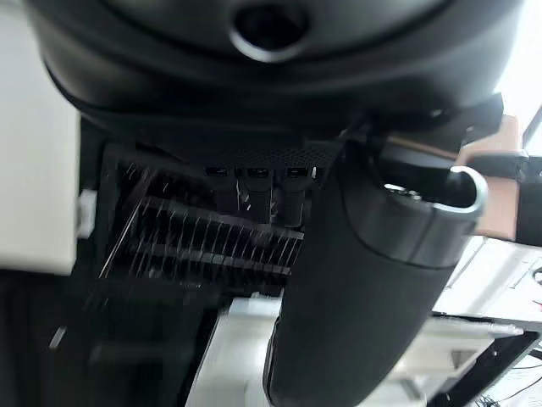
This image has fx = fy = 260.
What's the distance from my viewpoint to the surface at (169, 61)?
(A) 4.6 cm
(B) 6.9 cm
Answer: A
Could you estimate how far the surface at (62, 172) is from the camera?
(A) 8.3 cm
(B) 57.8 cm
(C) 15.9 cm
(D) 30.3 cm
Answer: D
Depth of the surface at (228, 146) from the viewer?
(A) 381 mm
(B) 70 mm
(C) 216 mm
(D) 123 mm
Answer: B
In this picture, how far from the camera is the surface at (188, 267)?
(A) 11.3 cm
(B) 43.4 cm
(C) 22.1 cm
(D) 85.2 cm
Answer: B
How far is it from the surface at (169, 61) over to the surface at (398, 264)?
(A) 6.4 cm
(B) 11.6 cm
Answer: A
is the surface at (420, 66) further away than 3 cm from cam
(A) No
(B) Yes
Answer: B
